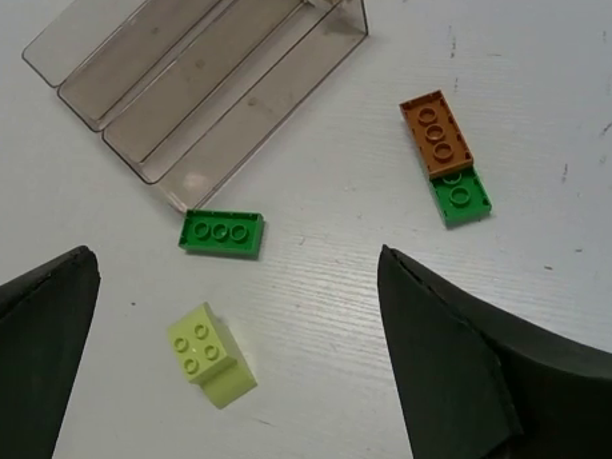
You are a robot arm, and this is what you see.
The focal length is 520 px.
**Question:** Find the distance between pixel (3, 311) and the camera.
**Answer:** 92 mm

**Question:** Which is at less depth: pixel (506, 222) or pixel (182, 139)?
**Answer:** pixel (506, 222)

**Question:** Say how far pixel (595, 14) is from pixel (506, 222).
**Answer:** 184 mm

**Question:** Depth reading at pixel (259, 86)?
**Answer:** 458 mm

